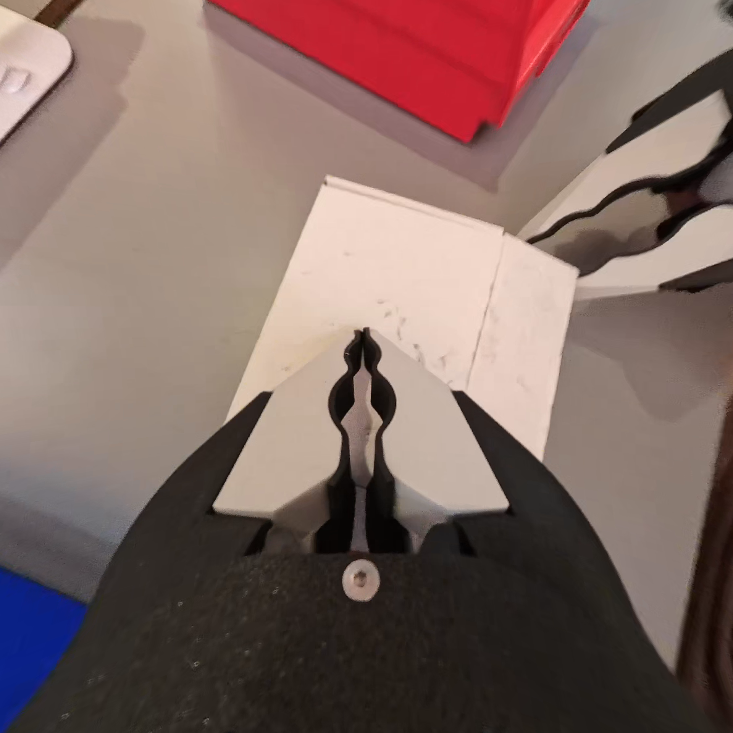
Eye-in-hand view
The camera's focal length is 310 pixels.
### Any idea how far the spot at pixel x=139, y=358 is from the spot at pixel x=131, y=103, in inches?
8.2

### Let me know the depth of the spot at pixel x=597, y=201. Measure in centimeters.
16.6

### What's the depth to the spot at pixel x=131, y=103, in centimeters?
24.1

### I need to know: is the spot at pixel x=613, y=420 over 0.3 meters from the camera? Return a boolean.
false

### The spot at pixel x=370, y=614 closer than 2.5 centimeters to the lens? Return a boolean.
false

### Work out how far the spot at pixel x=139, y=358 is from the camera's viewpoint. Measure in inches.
7.9

